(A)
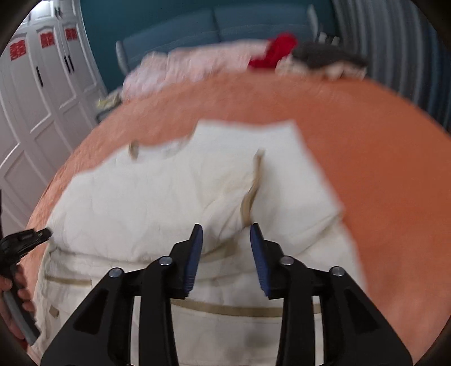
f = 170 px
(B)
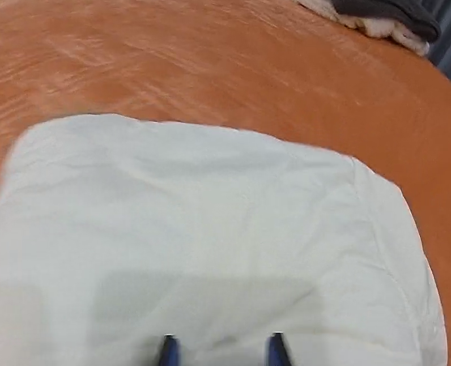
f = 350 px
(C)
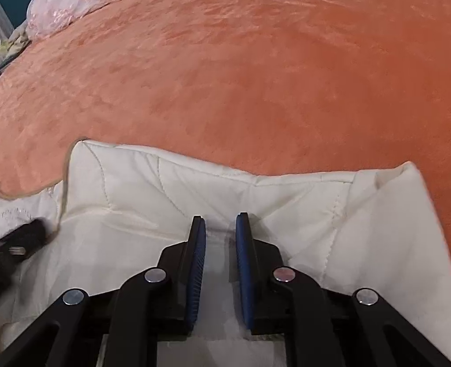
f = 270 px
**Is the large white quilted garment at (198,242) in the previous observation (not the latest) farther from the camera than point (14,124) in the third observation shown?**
nope

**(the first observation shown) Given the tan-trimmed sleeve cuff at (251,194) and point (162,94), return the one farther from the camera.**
point (162,94)

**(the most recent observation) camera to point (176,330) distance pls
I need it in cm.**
6.9

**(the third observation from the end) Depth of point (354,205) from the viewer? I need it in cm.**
18.1

